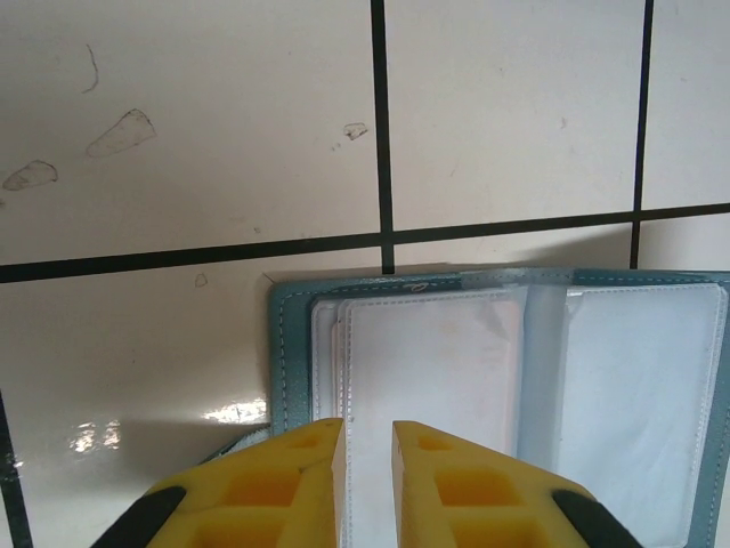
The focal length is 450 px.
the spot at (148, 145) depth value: 4 inches
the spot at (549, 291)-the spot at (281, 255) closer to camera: The spot at (281, 255)
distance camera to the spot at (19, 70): 4 inches
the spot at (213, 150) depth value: 4 inches
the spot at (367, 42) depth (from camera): 5 inches
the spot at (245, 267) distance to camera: 5 inches
